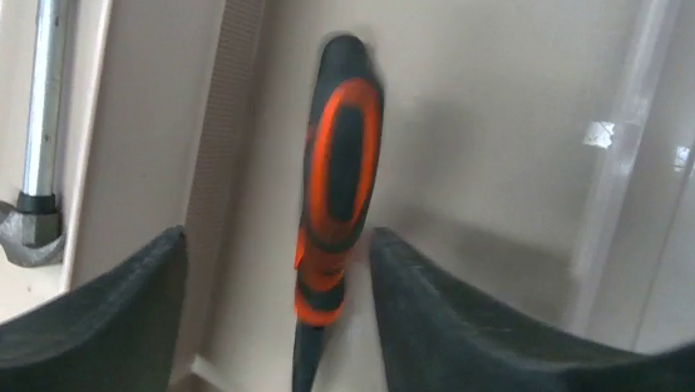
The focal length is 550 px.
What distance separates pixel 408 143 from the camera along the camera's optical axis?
0.211m

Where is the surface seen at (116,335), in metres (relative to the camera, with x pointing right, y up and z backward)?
(-0.036, -0.022, -0.083)

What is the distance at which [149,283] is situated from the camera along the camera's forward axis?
101 mm

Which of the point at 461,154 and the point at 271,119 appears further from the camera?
the point at 271,119

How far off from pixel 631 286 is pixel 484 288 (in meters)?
0.134

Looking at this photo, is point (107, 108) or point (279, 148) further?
point (279, 148)

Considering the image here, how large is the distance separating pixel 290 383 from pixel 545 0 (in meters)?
0.184

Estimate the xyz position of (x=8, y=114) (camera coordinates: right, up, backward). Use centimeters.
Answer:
(-16.6, 4.0, -24.7)

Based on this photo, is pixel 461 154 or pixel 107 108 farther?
pixel 461 154

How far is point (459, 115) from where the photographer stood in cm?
20.1

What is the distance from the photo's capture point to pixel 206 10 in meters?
0.170

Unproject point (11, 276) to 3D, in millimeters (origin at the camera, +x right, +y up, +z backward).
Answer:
(-163, -39, -248)

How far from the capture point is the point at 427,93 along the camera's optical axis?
0.680ft

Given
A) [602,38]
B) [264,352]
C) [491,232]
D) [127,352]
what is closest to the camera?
[127,352]

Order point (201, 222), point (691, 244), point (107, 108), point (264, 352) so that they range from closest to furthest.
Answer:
point (107, 108)
point (201, 222)
point (264, 352)
point (691, 244)

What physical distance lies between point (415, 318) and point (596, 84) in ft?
0.377

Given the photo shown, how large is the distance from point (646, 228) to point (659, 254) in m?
0.014

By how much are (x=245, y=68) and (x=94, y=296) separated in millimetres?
165

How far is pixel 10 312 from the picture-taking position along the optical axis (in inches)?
9.82

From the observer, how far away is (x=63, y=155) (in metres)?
0.216

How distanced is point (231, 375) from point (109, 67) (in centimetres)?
17.1

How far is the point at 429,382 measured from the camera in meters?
0.093

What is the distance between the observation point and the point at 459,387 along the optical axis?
0.078 metres
